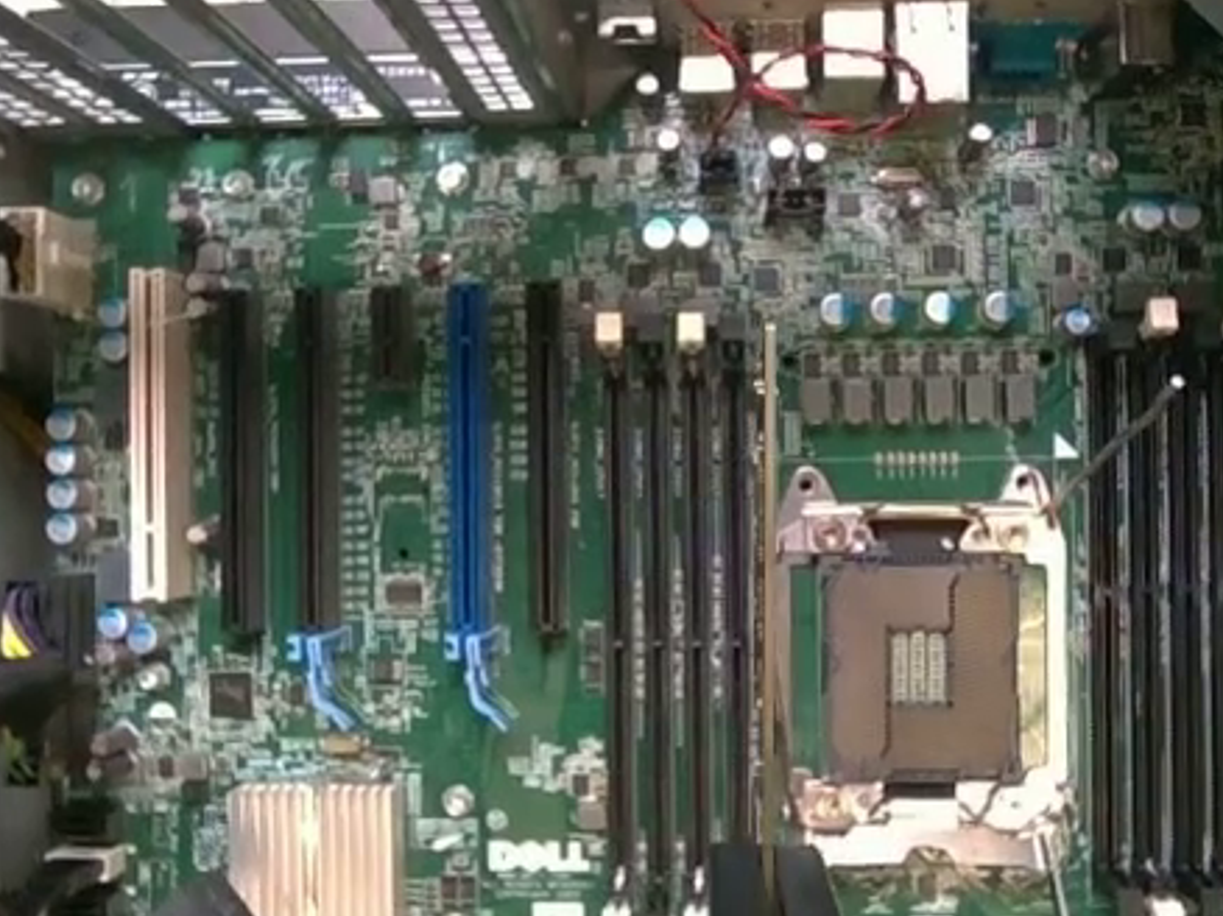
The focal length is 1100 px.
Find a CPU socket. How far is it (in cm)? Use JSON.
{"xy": [920, 663], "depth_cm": 28.7}
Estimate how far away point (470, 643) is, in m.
0.278
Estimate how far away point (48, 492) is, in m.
0.289
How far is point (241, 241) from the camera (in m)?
0.297
